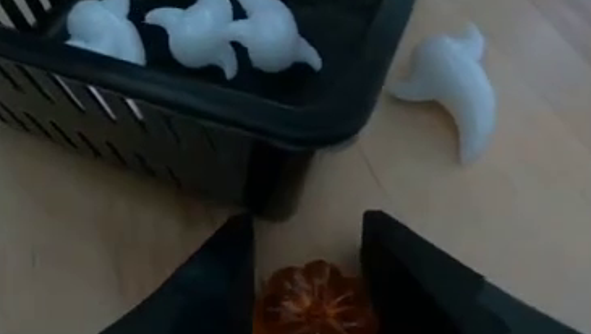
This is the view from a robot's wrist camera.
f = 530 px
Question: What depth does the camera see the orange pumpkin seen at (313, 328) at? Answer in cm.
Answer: around 9.5 centimeters

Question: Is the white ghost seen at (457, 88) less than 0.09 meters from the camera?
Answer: no

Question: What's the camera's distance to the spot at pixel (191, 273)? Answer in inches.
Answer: around 3.0 inches

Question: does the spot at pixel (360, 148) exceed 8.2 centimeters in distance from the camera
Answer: yes

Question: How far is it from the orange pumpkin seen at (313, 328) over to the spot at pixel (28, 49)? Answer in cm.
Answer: around 6.6 centimeters

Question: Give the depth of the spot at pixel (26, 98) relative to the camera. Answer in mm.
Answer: around 94 millimeters

